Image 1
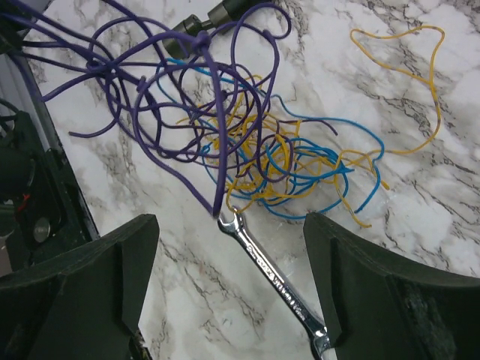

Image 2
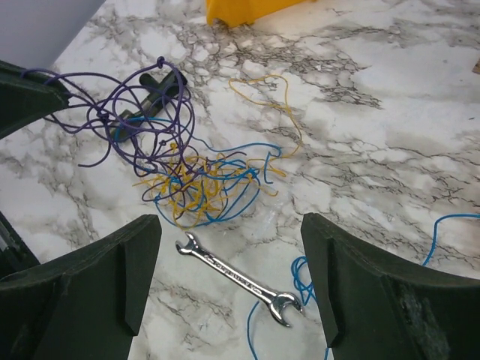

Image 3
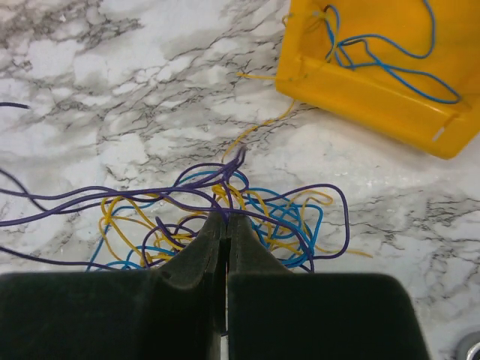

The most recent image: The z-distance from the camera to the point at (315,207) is 212 millimetres.
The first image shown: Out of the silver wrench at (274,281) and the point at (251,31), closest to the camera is the silver wrench at (274,281).
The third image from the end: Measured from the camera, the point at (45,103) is 410 millimetres away.
